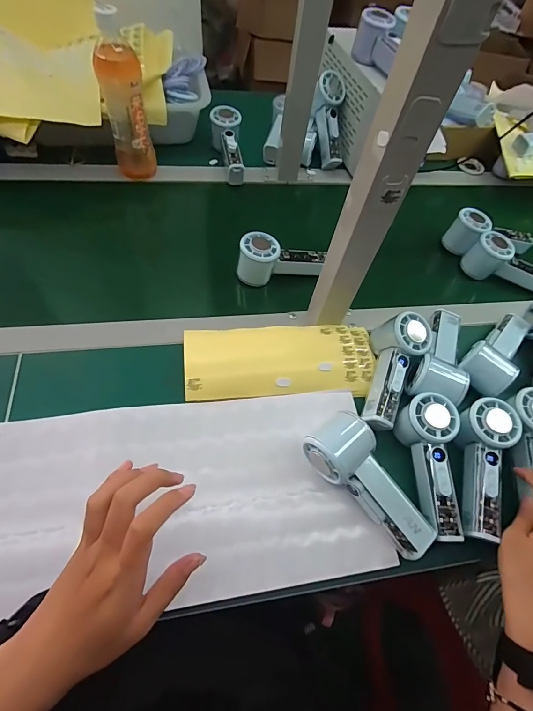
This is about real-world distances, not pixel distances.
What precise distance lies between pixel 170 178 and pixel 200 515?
1.882 feet

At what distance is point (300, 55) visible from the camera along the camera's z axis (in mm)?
517

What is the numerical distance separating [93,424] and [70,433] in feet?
0.086

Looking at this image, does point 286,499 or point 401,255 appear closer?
point 286,499

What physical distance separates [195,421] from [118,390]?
0.158 metres

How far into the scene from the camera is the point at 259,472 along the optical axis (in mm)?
394

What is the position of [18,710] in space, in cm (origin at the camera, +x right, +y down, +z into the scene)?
(-15.4, 22.1, 22.4)

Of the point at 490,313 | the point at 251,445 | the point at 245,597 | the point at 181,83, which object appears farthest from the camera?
the point at 181,83

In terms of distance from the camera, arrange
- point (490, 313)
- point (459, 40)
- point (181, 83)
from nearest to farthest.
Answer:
point (459, 40)
point (490, 313)
point (181, 83)

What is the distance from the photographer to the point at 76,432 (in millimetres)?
384

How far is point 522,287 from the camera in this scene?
0.570 metres

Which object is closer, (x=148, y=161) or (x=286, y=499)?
(x=286, y=499)

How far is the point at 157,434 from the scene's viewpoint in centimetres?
39.7

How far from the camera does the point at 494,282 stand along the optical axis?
606 millimetres

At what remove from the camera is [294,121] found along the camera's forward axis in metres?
0.596

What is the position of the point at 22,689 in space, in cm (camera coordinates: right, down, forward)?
(-15.3, 20.8, 22.6)

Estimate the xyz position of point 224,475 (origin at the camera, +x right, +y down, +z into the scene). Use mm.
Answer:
(-45, 130, 391)

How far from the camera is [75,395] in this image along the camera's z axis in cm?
47.2

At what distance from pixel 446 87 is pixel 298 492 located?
0.374 m

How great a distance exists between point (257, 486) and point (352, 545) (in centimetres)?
11.3

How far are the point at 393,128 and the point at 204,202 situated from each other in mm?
845

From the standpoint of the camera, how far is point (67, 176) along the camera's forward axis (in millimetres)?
653

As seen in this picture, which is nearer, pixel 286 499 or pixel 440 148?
pixel 286 499
